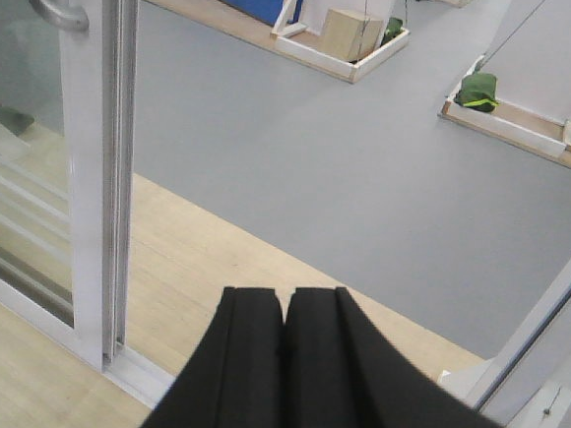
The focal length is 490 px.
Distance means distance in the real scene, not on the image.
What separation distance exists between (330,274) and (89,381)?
731 millimetres

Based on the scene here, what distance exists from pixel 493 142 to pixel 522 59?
0.696 metres

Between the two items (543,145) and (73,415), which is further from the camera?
(543,145)

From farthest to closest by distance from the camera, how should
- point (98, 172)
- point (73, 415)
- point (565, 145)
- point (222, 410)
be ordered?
1. point (565, 145)
2. point (73, 415)
3. point (98, 172)
4. point (222, 410)

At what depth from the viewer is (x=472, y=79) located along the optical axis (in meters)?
2.735

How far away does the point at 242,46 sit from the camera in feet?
9.545

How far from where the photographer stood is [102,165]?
759 mm

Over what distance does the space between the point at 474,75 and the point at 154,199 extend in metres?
2.092

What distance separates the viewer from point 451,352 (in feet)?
4.169

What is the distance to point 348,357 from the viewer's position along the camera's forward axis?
9.2cm

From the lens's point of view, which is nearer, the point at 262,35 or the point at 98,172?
the point at 98,172

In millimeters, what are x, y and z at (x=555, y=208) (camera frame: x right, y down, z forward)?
(1152, -27, 2110)

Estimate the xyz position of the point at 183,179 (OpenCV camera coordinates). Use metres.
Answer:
(-0.358, -0.123, 1.720)

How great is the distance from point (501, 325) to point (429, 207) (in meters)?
0.570

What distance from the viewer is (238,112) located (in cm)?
221.1

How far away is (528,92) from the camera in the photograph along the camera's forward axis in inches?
115.33

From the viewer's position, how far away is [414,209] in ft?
6.163

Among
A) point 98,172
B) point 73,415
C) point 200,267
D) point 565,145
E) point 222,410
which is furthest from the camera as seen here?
point 565,145

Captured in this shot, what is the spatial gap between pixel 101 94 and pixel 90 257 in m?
0.343

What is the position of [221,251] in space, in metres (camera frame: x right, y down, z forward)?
(-0.188, 0.108, 1.437)

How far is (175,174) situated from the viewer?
1733mm

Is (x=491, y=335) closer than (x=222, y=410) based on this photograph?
No

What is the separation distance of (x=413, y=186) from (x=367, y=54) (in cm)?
136.1
